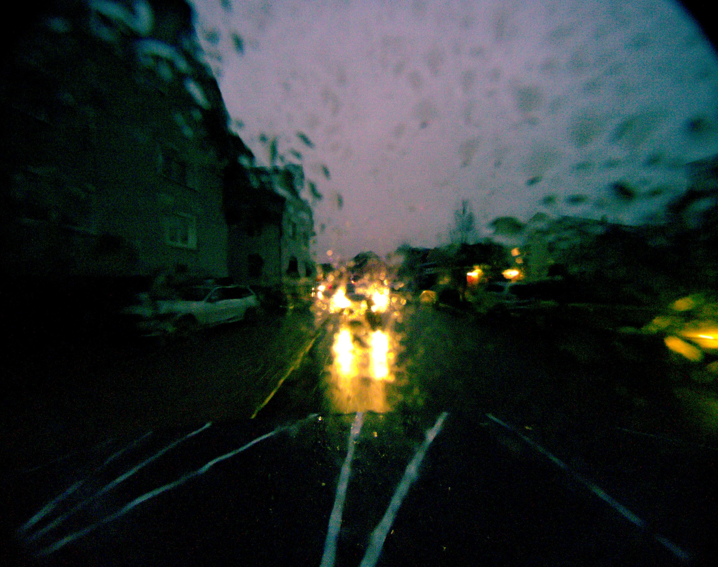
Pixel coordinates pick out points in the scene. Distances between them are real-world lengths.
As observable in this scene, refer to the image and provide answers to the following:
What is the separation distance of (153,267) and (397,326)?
334 inches

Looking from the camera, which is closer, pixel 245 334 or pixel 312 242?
pixel 245 334

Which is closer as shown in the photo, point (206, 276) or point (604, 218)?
point (206, 276)

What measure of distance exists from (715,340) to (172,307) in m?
11.4

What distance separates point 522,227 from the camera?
32900 mm

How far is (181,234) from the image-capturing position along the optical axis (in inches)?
368

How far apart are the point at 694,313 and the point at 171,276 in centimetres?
1297

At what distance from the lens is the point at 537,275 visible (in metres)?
28.9

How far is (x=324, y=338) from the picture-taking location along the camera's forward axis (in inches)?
310

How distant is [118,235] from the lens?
7.04 m

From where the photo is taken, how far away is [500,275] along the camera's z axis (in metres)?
23.0

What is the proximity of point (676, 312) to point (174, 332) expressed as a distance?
1048 centimetres

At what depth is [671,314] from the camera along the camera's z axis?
4566 mm

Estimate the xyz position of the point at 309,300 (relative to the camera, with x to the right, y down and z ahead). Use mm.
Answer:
(-4731, 1299, 23315)

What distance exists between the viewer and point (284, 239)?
17367 mm

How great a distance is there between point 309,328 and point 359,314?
2.27 m

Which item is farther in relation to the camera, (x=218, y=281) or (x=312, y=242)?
(x=312, y=242)

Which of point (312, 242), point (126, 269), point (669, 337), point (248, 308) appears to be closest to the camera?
point (669, 337)

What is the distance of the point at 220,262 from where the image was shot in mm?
11017

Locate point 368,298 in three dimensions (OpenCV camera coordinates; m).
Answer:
(0.36, 0.52, 10.80)

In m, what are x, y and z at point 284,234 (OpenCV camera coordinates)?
(-5.21, -3.53, 17.32)

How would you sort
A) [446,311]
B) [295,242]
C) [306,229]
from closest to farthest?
[446,311], [295,242], [306,229]

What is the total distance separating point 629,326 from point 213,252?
42.8 feet
